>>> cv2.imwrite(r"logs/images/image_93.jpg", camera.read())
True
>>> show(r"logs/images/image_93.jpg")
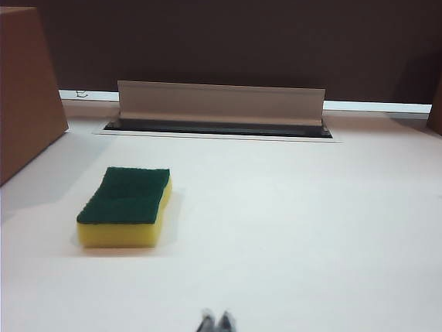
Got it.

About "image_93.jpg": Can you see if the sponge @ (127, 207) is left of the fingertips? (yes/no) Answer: Yes.
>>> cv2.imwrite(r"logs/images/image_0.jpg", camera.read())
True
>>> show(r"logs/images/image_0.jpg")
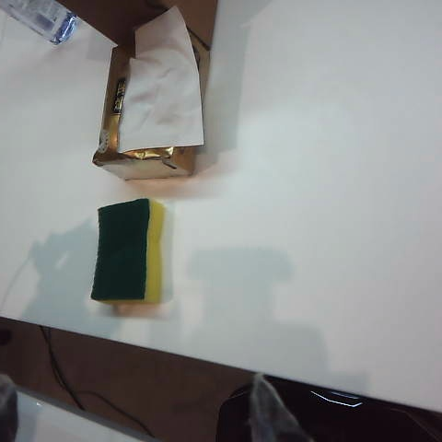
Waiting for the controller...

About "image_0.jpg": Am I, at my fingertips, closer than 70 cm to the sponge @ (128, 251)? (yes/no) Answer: Yes.
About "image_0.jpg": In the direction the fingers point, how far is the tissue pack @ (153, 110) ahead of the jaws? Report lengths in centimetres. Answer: That'd be 33.3 cm.
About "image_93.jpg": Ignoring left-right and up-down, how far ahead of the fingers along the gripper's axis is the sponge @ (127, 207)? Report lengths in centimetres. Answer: Something like 21.0 cm.
